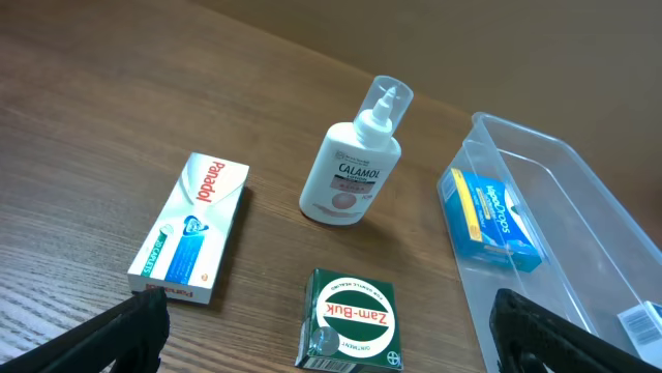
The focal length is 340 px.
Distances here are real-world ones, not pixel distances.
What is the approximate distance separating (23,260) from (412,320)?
0.27 meters

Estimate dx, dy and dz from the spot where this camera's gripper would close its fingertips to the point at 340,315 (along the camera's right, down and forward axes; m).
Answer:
(0.007, 0.052, 0.129)

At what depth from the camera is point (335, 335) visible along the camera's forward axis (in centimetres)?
21.4

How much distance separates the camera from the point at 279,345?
0.22m

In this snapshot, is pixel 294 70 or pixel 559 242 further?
pixel 294 70

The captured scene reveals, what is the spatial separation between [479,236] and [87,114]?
1.245 feet

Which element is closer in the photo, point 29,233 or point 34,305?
point 34,305

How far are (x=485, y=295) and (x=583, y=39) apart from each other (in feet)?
1.46

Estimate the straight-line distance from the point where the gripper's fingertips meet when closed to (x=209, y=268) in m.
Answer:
0.15

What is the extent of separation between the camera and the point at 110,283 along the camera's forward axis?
216 mm

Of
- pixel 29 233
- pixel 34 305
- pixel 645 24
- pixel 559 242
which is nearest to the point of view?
pixel 34 305

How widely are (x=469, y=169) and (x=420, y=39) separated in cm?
29.5

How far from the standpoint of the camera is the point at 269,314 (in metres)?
0.24

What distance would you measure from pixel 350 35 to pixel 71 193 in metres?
0.46

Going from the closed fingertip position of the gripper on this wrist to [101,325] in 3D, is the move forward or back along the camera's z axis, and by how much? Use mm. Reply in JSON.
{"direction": "back", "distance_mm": 26}

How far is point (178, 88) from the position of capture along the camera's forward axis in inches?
15.06

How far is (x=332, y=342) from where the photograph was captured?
0.690 feet

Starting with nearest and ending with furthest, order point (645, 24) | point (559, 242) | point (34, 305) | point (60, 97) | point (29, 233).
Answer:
point (34, 305) → point (29, 233) → point (60, 97) → point (559, 242) → point (645, 24)

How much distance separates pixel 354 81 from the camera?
1.788 ft

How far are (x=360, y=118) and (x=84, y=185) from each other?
22.0 cm

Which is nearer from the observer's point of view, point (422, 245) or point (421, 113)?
point (422, 245)

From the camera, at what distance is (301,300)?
0.823ft

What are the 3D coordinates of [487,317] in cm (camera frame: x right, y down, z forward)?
(13.5, 11.3, 28.9)

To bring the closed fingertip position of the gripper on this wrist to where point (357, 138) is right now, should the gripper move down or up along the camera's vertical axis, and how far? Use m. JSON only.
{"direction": "up", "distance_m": 0.070}

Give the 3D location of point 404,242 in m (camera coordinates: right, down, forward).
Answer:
(0.071, 0.054, 0.327)

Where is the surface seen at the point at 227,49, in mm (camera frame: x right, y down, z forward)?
(-152, -200, 484)

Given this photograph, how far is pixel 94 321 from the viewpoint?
2.79 inches
